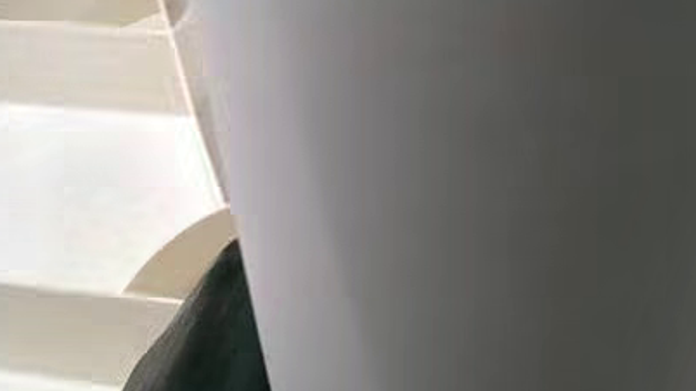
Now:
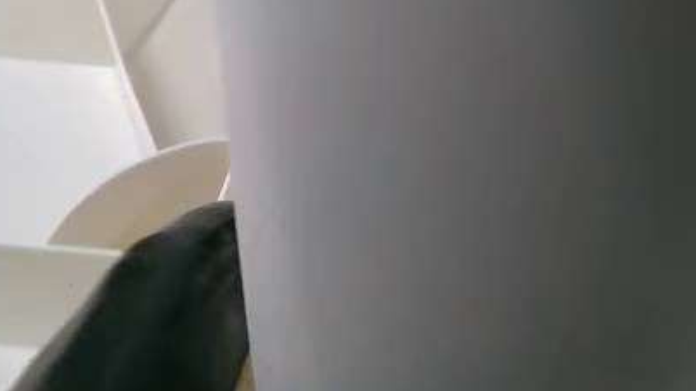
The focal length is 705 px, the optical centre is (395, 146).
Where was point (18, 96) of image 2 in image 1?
[101, 149]
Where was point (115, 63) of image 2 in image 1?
[188, 116]
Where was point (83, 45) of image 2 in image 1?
[161, 100]
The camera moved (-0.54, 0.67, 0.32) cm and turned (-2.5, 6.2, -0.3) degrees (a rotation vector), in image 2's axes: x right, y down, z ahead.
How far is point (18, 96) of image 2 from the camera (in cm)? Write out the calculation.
Same point in image 1: (101, 149)
Lens distortion: small
With the camera's turn undone = (101, 149) rotated by (2.5, -6.2, 0.3) degrees = (7, 116)
Disparity in y = 116 − 96 = 20 px
Pixels from centre = 116 − 146 = -30 px
Depth = (focal length × move down − pixels from centre × move ahead) / disparity = (705 × 0.67 − (-30) × 0.32) / 20 = (472.35 − (-9.6)) / 20 = 481.95 / 20 = 24.1 cm
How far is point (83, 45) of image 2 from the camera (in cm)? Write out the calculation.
Same point in image 1: (161, 100)
Lens distortion: small
With the camera's turn undone = (161, 100) rotated by (2.5, -6.2, 0.3) degrees = (72, 65)
Disparity in y = 65 − 45 = 20 px
Pixels from centre = 65 − 146 = -81 px
Depth = (focal length × move down − pixels from centre × move ahead) / disparity = (705 × 0.67 − (-81) × 0.32) / 20 = (472.35 − (-25.92)) / 20 = 498.27 / 20 = 24.9 cm
